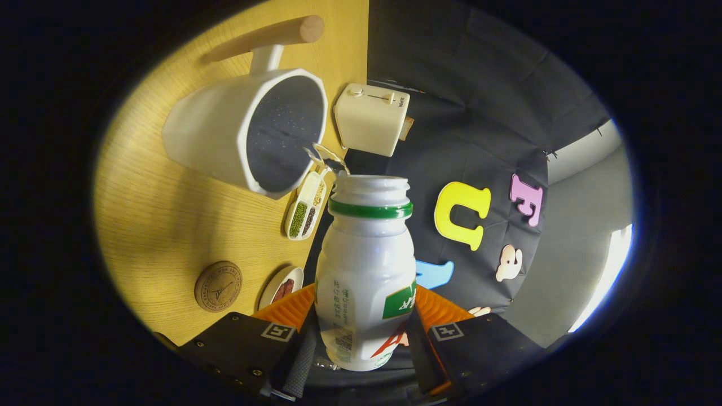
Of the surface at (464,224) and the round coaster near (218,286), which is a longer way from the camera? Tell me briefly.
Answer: The farther one is the surface at (464,224).
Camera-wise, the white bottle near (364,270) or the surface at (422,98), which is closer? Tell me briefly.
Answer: Closer: the white bottle near (364,270)
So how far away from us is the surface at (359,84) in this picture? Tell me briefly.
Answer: About 0.376 m.
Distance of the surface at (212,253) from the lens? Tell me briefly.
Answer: Approximately 0.158 m.
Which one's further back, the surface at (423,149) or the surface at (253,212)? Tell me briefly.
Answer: I'd go with the surface at (423,149).
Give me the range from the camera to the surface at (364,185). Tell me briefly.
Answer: I'd say 0.079 m.
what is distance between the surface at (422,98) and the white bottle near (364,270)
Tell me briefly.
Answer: The distance is about 1.109 m.
